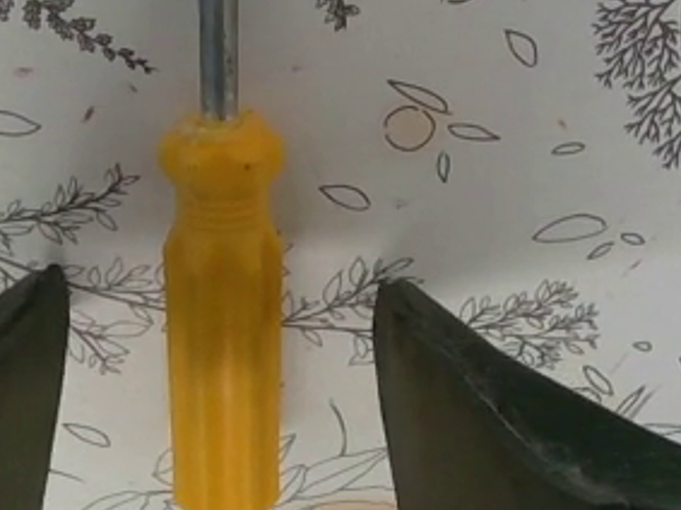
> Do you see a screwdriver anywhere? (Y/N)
Y
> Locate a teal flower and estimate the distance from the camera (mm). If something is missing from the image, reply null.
null
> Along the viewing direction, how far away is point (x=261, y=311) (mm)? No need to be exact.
139 mm
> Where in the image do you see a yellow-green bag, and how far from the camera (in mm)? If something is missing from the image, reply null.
null
